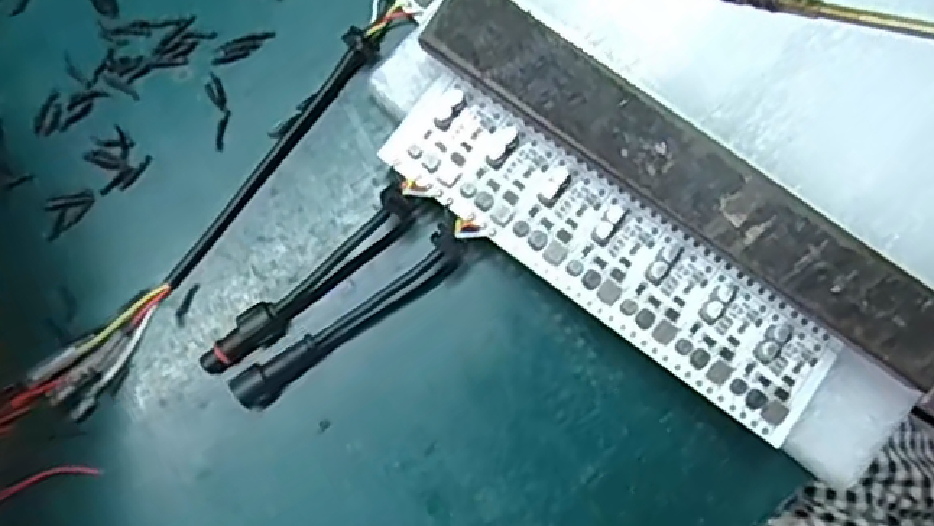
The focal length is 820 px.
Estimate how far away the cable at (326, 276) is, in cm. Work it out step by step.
Opposite edges: (207, 372), (407, 199)
True span ≈ 9.4 cm
Apparent span = √((407 − 207)² + (372 − 199)²) = 264 px
Distance from the camera = focal length × true span ÷ apparent span = 820 × 9.4 ÷ 264 = 29.2 cm
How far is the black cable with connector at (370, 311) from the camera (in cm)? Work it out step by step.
Opposite edges: (238, 403), (456, 240)
True span ≈ 9.7 cm
Apparent span = √((456 − 238)² + (403 − 240)²) = 272 px
Distance from the camera = focal length × true span ÷ apparent span = 820 × 9.7 ÷ 272 = 29.2 cm
